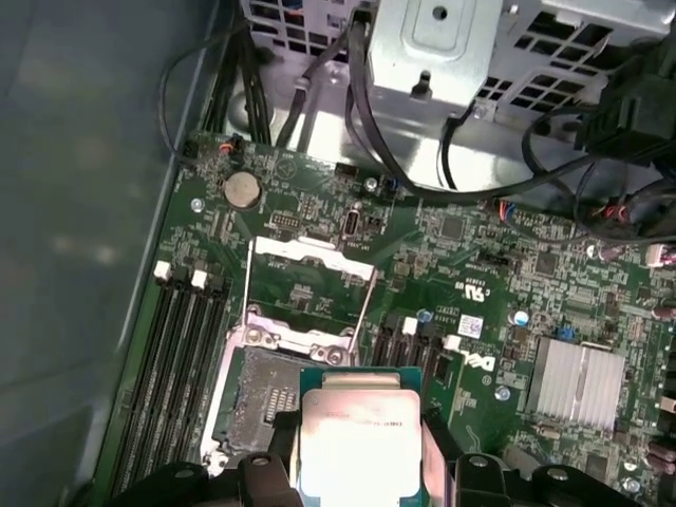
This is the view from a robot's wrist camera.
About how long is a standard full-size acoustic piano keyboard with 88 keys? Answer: It is about 1.2 metres long.
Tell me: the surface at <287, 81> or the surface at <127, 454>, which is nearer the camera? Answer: the surface at <127, 454>
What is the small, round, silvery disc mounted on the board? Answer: a coin cell battery
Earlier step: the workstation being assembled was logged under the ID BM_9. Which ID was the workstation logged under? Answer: The workstation was logged under the ID BM_9.
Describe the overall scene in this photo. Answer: A black gripper holds a processor over the open socket of a green motherboard inside a metal computer case. Memory slots sit on both sides of the socket, and black cables run across the top. A plain dark grey surface fills the left side.
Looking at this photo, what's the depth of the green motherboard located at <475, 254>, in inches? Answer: approximately 9.6 inches
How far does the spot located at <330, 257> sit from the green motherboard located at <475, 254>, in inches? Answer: approximately 3.3 inches
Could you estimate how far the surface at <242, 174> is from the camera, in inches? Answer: approximately 9.4 inches
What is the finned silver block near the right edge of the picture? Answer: a heatsink
